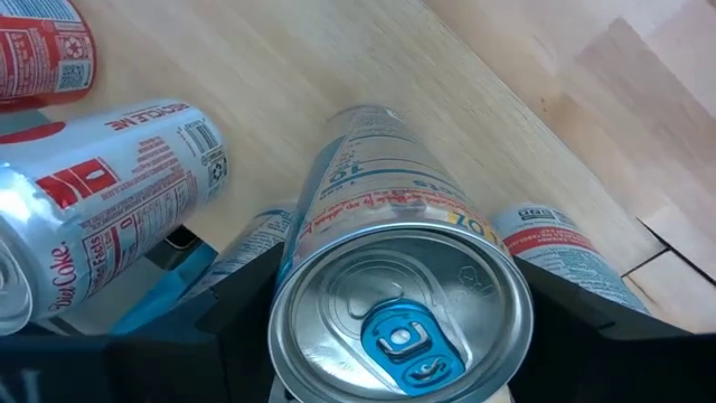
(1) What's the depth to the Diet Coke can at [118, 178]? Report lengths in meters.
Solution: 0.135
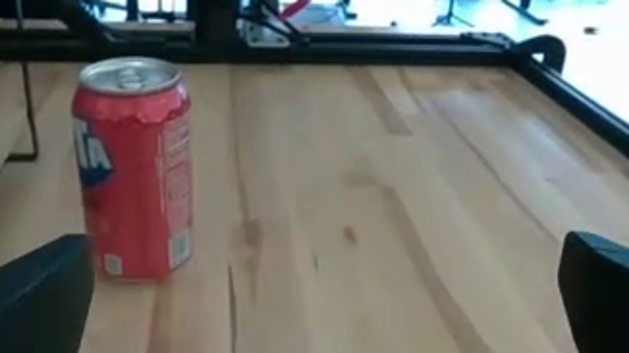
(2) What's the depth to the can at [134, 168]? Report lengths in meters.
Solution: 0.330
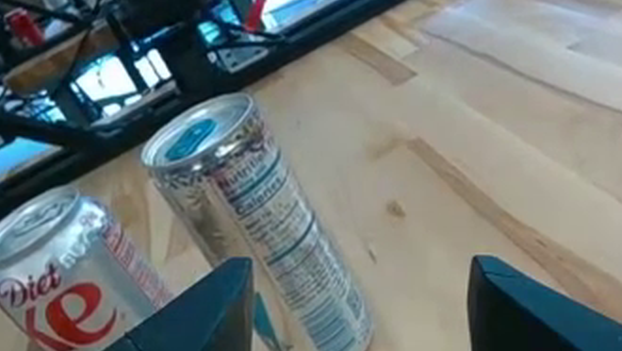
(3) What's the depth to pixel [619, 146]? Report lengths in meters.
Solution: 0.346
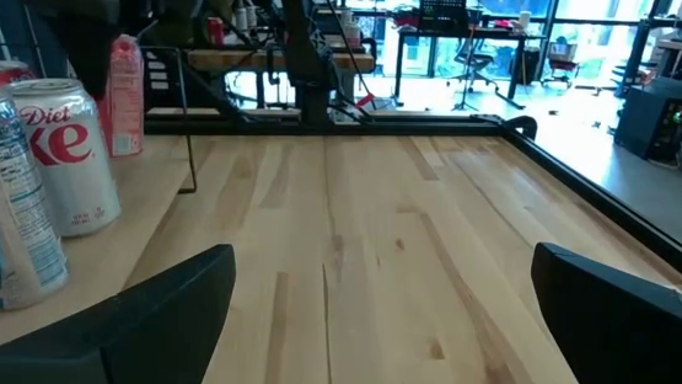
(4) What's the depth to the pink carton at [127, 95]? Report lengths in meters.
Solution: 0.397
